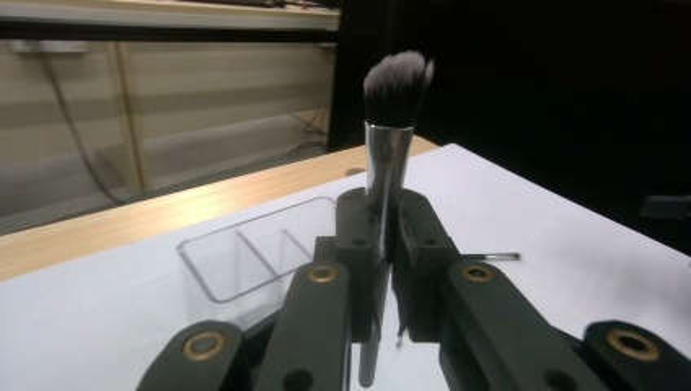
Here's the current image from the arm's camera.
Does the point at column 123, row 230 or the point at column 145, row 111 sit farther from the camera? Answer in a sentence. It's the point at column 145, row 111.
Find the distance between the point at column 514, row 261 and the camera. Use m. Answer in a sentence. I'd estimate 0.44 meters.
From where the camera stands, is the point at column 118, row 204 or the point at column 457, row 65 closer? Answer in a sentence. The point at column 457, row 65 is in front.
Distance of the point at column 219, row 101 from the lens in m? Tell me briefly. 1.56 meters.
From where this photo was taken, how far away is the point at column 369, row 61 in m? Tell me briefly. About 1.46 meters from the camera.
